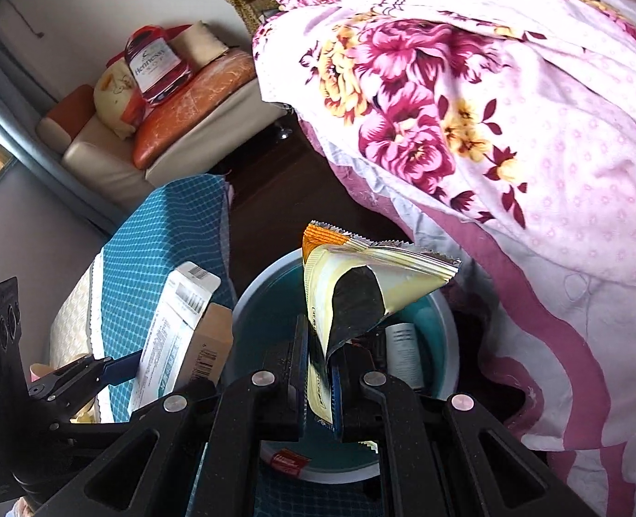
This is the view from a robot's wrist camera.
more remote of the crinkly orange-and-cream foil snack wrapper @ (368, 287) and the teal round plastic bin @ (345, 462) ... The teal round plastic bin
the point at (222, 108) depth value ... 927 mm
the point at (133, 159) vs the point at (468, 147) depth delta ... 801 mm
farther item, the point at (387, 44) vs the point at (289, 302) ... The point at (289, 302)
